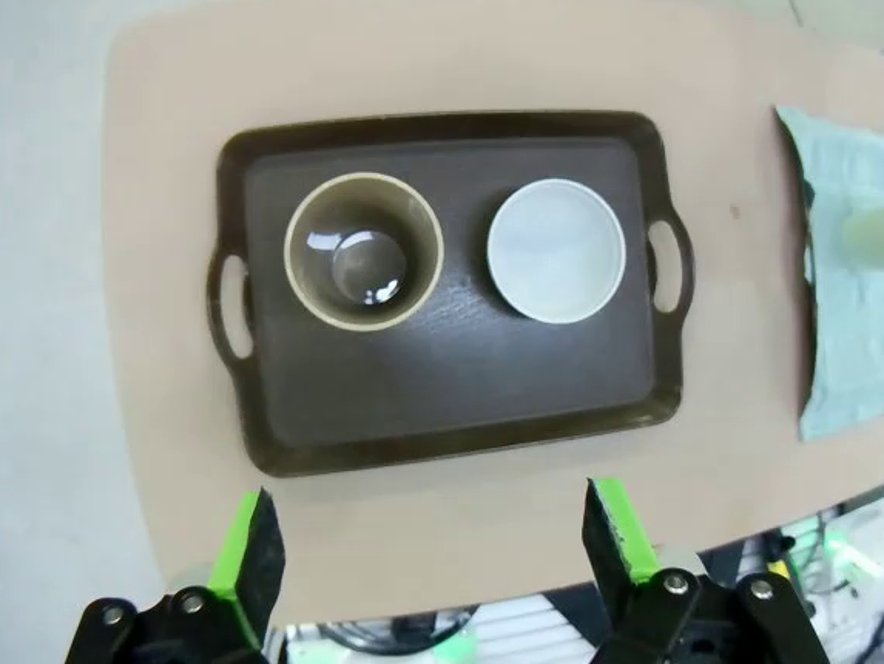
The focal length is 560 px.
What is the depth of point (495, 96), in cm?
47.1
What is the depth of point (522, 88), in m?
0.475
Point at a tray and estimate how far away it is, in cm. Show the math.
Position in the image: (471, 376)
Edges: (430, 115), (469, 451)
Size in the image = √((469 − 430)² + (451 − 115)²) = 338 px
Real size ≈ 28.6 cm
Depth = focal length × real size / size in the image = 560 × 28.6 / 338 = 47.4 cm
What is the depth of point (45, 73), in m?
1.044
